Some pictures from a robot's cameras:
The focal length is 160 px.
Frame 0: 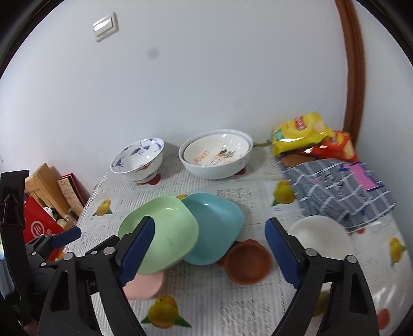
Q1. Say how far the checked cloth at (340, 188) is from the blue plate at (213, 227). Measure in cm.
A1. 29.5

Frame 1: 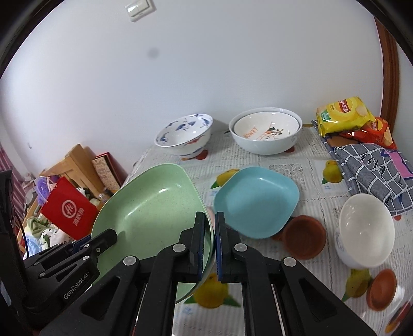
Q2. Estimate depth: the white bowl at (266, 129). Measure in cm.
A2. 44.2

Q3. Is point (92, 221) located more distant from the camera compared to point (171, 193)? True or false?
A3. True

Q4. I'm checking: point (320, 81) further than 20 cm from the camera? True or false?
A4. True

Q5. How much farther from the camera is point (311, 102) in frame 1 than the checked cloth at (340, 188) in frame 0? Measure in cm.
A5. 12.4

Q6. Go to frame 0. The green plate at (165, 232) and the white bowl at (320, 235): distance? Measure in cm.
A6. 27.0

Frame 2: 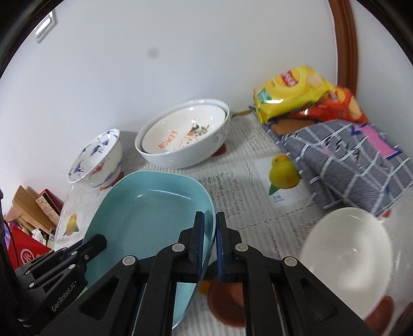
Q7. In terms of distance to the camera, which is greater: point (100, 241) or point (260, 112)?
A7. point (260, 112)

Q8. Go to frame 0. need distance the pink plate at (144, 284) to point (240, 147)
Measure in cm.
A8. 40.5

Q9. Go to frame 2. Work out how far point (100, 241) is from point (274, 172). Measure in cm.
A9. 25.5

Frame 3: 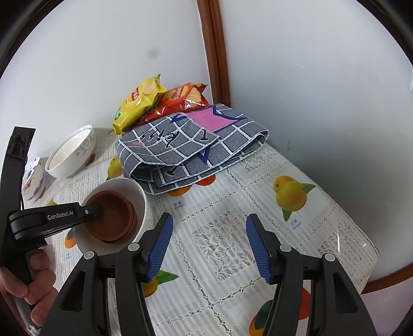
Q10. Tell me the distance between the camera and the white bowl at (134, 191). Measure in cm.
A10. 19.4

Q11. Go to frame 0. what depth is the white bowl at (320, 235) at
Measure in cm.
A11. 20.3

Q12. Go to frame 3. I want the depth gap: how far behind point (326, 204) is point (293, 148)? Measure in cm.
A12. 19.7

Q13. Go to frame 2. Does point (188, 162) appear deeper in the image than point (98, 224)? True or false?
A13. True

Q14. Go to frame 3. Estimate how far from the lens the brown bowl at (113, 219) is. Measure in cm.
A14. 18.0

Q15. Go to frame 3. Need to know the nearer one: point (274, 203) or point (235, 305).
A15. point (235, 305)

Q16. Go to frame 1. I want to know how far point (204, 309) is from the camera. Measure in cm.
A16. 17.8

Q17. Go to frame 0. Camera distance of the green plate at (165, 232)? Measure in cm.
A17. 26.6

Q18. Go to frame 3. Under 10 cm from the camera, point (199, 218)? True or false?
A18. False

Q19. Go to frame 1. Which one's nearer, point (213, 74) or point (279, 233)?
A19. point (279, 233)

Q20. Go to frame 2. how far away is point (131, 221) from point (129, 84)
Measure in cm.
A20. 32.5

